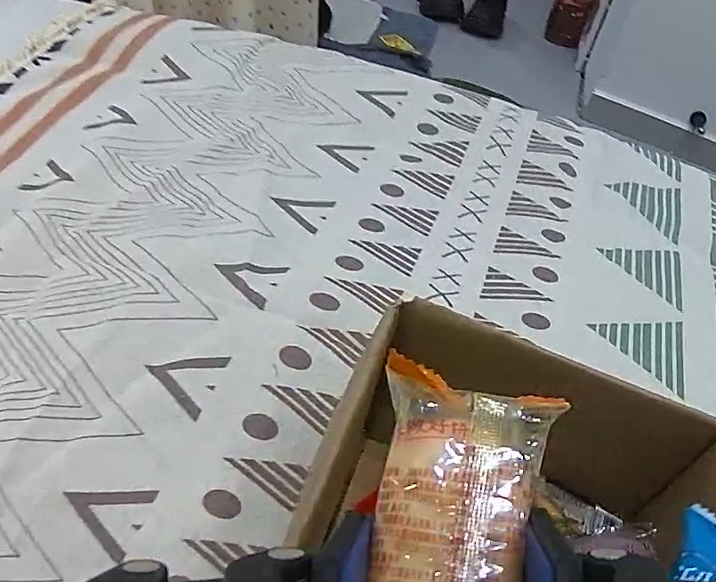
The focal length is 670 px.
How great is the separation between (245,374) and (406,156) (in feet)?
0.793

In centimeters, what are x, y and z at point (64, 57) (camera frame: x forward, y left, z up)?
(54.4, 27.5, 21.9)

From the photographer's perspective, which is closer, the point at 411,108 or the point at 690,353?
the point at 690,353

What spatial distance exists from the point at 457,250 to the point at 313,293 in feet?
0.352

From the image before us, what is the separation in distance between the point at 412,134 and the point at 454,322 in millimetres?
306

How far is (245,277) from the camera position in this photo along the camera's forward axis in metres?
0.384

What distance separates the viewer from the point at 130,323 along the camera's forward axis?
0.348 metres

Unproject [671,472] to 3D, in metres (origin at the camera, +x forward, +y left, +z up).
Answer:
(0.253, -0.134, -0.077)

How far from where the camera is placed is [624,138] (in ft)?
4.720

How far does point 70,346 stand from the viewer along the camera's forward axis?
33.3cm

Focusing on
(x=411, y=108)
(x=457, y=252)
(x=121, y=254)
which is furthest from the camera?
(x=411, y=108)

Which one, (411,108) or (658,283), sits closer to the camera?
(658,283)

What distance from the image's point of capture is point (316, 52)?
0.586 meters

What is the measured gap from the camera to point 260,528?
27.5 cm

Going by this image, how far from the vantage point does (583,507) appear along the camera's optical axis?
279 millimetres

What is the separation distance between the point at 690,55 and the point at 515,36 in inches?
21.49

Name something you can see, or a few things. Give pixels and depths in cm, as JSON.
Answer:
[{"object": "long orange snack packet", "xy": [455, 502], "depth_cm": 13.3}, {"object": "cardboard box", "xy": [669, 458], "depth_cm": 24.9}, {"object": "patterned blanket", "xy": [99, 306], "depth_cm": 35.4}]

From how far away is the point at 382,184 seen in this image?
1.559ft
